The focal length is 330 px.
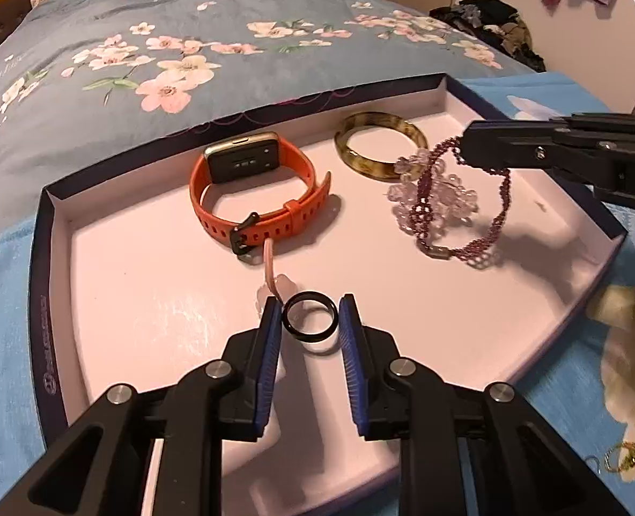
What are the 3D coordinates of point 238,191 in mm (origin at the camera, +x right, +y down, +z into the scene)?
(-44, -37, 179)

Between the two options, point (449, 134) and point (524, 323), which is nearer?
point (524, 323)

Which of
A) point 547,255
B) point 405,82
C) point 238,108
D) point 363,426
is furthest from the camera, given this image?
point 238,108

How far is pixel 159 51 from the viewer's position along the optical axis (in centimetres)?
42.6

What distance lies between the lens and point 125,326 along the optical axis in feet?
0.43

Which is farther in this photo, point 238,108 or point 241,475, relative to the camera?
point 238,108

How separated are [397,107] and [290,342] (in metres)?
0.18

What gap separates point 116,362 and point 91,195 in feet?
0.32

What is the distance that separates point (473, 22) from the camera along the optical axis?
3.676 feet

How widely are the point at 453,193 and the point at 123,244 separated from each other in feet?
0.59

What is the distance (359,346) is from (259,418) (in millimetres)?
35

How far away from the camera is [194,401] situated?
0.221 feet

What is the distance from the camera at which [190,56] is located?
0.41 meters

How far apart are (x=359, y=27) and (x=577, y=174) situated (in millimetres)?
711

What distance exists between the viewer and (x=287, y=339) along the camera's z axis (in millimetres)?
135

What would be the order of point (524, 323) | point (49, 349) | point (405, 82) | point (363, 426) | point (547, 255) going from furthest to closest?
point (405, 82) → point (547, 255) → point (524, 323) → point (49, 349) → point (363, 426)

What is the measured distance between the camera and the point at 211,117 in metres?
0.33

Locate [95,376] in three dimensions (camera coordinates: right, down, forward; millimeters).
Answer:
(-98, 56, 117)

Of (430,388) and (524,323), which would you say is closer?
(430,388)

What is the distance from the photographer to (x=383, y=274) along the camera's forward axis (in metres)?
0.15

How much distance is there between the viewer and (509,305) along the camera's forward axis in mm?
146

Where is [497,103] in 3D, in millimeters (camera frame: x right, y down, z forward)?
(174, -141, 256)

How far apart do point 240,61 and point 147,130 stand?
19.4cm
